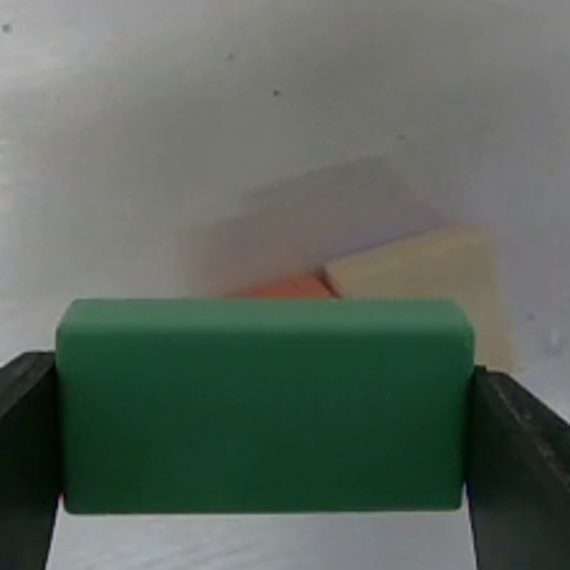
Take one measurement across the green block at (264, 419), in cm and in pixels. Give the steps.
Physical size ≈ 3.1 cm
Edge pixels: (264, 302), (264, 510)
Size in the image = 510 - 302 = 208 px
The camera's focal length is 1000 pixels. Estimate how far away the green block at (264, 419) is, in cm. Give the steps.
Distance from the camera = focal length · physical size / size in the image = 1000 · 3.1 / 208 = 14.9 cm
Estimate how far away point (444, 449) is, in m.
0.147
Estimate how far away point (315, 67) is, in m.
0.207
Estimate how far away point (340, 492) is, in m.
0.147
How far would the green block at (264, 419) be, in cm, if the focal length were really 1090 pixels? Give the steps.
Distance from the camera = focal length · physical size / size in the image = 1090 · 3.1 / 208 = 16.2 cm
